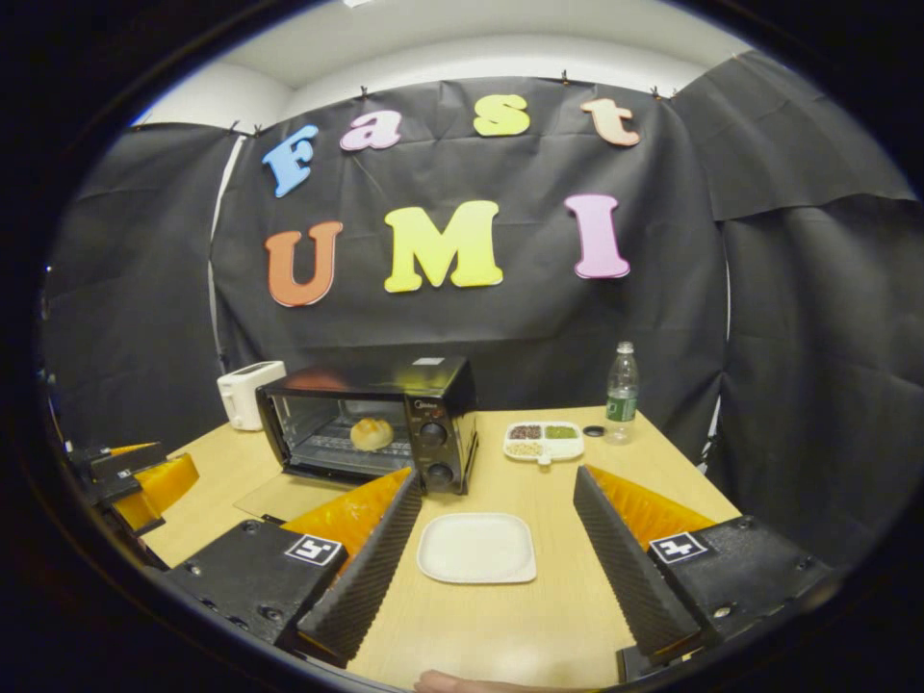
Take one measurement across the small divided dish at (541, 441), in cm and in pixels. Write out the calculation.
Actual size: about 15.8 cm
Opposite edges: (503, 443), (583, 443)
Size in pixels = 583 - 503 = 80 px
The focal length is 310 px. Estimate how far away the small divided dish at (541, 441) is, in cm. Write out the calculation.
Distance from the camera = focal length * actual size / size in pixels = 310 * 15.8 / 80 = 61.2 cm
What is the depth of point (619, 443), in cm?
55.9
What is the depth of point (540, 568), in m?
0.277
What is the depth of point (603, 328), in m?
0.887
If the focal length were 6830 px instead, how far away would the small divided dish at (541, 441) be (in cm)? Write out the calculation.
Distance from the camera = focal length * actual size / size in pixels = 6830 * 15.8 / 80 = 1348.9 cm
